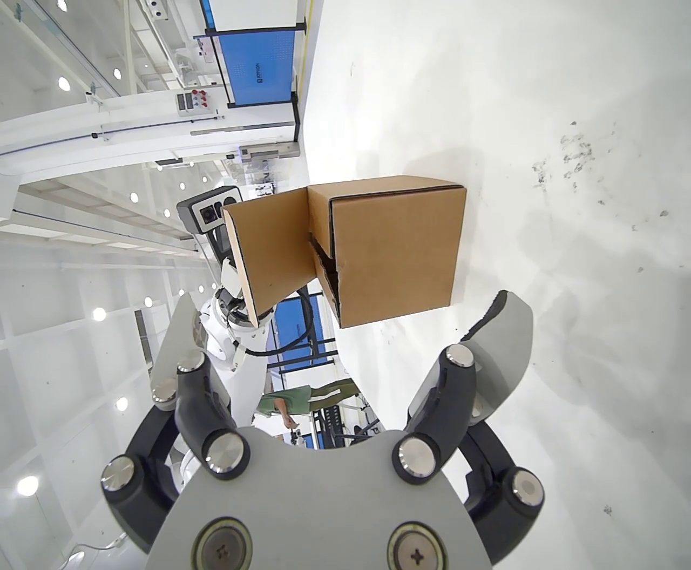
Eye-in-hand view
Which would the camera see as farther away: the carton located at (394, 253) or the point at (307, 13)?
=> Farther: the point at (307, 13)
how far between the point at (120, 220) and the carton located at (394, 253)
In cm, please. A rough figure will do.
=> Estimated: 522 cm.
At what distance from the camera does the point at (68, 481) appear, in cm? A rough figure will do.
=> The point at (68, 481) sits about 287 cm away.
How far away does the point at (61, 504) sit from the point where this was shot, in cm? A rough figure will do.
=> About 272 cm.
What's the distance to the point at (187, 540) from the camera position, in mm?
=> Somewhere near 45 mm.
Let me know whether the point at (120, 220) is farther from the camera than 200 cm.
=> yes
